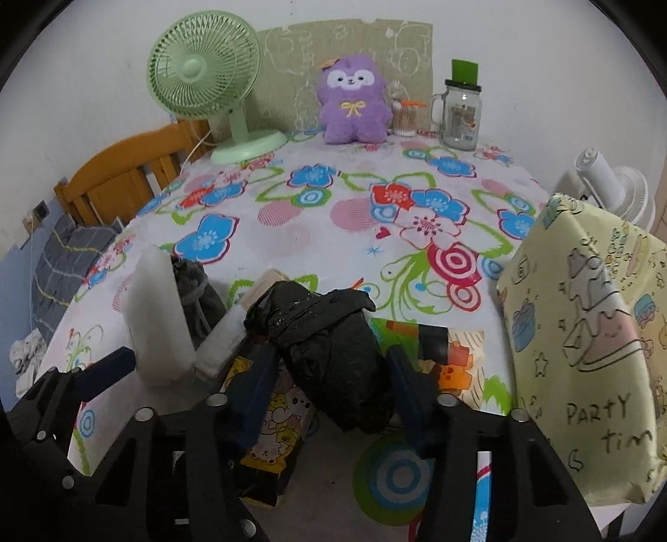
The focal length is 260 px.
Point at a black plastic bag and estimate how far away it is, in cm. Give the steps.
Location: (325, 341)
Edge pixels: (297, 384), (366, 322)
Size in the image = √((366 − 297)² + (384 − 322)²) = 93 px
Physical size ≈ 4.3 cm
Distance = focal length × physical size ÷ size in the image = 260 × 4.3 ÷ 93 = 12.0 cm
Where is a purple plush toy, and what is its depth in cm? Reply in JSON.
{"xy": [355, 111], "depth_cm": 38.7}
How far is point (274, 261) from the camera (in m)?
0.22
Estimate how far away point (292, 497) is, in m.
0.10
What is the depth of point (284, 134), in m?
0.48
